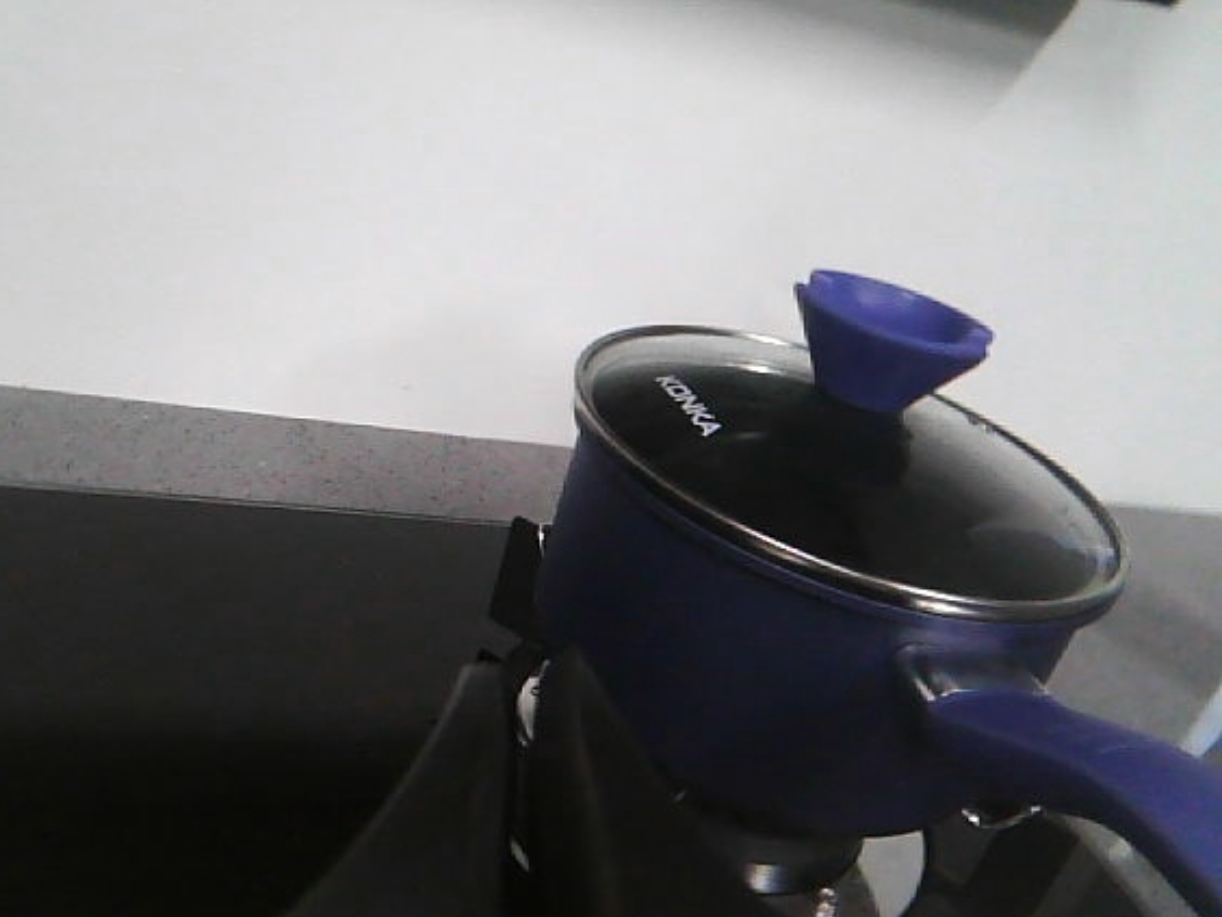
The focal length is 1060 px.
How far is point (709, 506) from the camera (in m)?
0.271
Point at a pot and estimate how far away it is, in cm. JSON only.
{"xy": [824, 579], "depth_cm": 25.8}
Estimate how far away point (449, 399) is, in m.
0.602
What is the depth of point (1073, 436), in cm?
70.5
